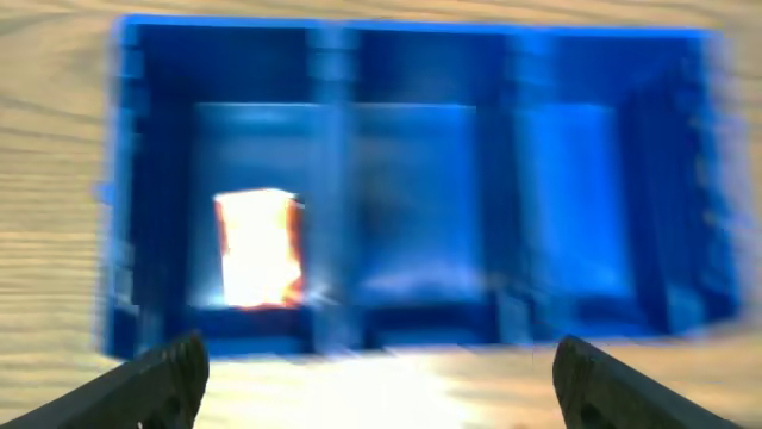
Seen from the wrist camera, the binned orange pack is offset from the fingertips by seven centimetres left.
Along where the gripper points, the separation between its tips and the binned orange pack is eleven centimetres.
